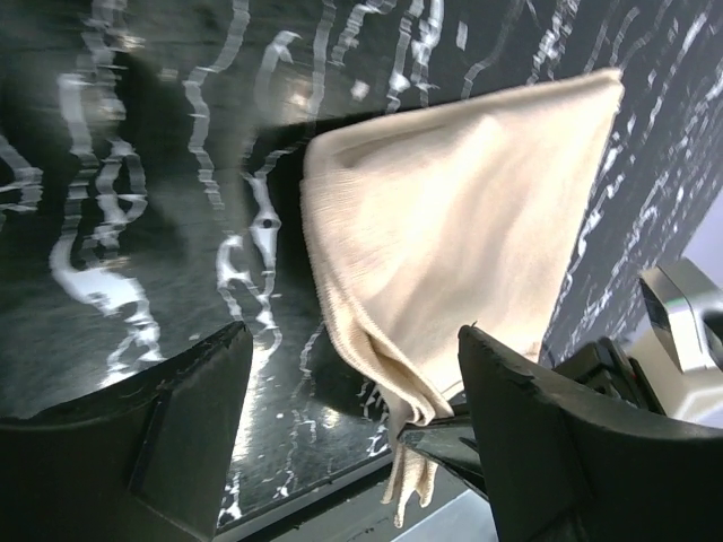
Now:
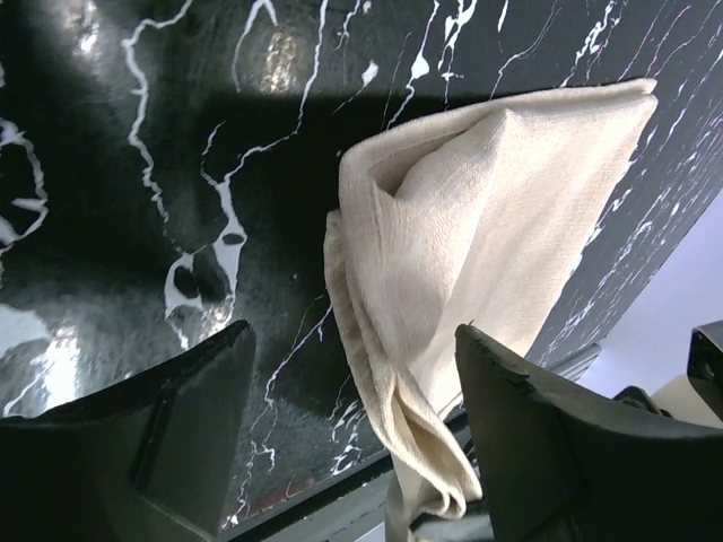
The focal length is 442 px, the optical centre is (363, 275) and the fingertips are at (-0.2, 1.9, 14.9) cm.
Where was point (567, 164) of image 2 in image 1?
[544, 150]
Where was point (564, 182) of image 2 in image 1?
[544, 167]
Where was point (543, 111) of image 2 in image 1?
[512, 106]
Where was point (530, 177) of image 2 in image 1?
[508, 166]
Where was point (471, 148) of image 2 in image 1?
[435, 139]
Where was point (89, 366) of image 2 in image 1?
[169, 327]
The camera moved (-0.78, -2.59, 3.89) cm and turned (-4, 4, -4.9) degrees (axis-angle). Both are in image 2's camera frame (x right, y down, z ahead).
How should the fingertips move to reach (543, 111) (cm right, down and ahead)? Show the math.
In image 1: (512, 106)
Lens distortion: small
Without the rotation = (512, 106) rotated by (4, -4, 4.9) degrees = (497, 86)
Shift in x = 497 − 543 = -46 px
Pixels from centre = 497 − 363 = 134 px
Depth = (focal length × move right − pixels from centre × move ahead) / shift = (442 × (-0.78) − 134 × 3.89) / (-46) = (-344.76 − 521.26) / (-46) = -866.02 / (-46) = 18.8 cm
Right of the camera ≈ 7.8 cm
Down from the camera ≈ -7.1 cm
Offset = (right, down, depth) − fingertips = (7.8, -7.1, 18.8) − (-0.2, 1.9, 14.9) = (8.0, -9.0, 3.9) cm
Between the fingers? no
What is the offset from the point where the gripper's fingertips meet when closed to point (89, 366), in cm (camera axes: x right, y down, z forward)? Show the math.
In image 1: (169, 327)
Lens distortion: small
Without the rotation = (169, 327) rotated by (4, -4, 4.9) degrees = (129, 279)
Shift in y = 279 − 366 = -87 px
Pixels from centre = 279 − 275 = 4 px
Depth = (focal length × move down − pixels from centre × move ahead) / shift = (442 × (-2.59) − 4 × 3.89) / (-87) = (-1144.78 − 15.56) / (-87) = -1160.34 / (-87) = 13.3 cm
Right of the camera = (x − centre x) × depth / focal length = (89 − 363) × 13.3 / 442 = -8.2 cm
Down from the camera = (y − centre y) × depth / focal length = (366 − 275) × 13.3 / 442 = 2.7 cm
Offset = (right, down, depth) − fingertips = (-8.2, 2.7, 13.3) − (-0.2, 1.9, 14.9) = (-8.0, 0.8, -1.6) cm
Between the fingers? no
